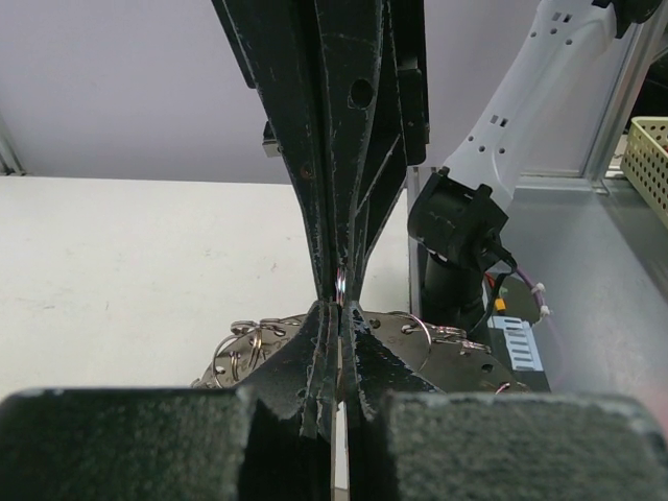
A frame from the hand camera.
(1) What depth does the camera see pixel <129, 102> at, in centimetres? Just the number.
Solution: 72.7
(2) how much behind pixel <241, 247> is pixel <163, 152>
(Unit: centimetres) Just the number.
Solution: 18.1
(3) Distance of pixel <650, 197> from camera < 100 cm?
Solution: Yep
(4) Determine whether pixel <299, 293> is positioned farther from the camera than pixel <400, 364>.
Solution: Yep
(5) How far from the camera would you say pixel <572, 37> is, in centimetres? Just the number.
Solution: 39.6
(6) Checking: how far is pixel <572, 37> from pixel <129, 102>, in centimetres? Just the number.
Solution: 63.3
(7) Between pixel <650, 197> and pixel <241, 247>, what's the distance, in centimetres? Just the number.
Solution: 58.8
